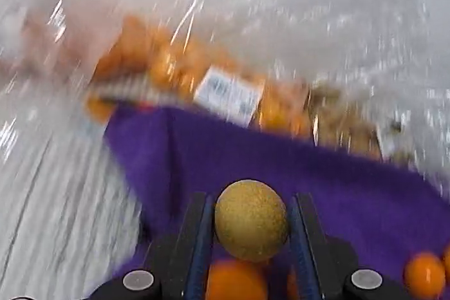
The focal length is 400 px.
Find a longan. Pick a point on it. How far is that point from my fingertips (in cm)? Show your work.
Where the fingertips would meet: pixel (249, 207), depth: about 13.1 cm
Longan: pixel (252, 219), depth: about 11.1 cm
Ahead = object depth - fingertip depth = 11.1 - 13.1 = -2.0 cm
Right of the fingertips: about 0.1 cm
Down from the fingertips: about -0.2 cm
Straight-line distance = sqrt(ahead^2 + right^2 + down^2) = sqrt((-2.0)^2 + 0.1^2 + (-0.2)^2) = 2.0 cm
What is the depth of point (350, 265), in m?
0.084
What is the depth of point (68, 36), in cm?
28.6
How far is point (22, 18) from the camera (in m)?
0.259
